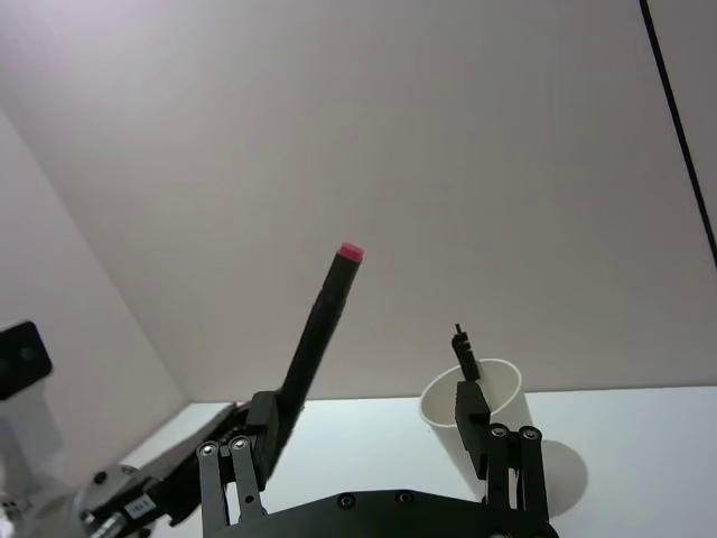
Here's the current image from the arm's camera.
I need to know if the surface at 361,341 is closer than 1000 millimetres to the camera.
yep
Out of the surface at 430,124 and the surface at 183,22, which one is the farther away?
the surface at 183,22
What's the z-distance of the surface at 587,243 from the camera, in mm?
Maybe 393 millimetres.
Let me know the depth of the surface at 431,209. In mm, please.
Around 458 millimetres.
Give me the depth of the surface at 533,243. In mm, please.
Approximately 419 millimetres.
